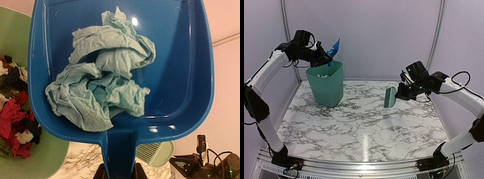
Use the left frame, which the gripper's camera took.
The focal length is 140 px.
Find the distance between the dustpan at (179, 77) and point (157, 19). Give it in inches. 1.8
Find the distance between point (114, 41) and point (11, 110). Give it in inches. 8.5
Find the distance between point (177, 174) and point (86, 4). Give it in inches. 40.2
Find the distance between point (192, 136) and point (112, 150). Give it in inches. 32.3
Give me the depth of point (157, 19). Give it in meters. 0.093
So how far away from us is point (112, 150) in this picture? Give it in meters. 0.078
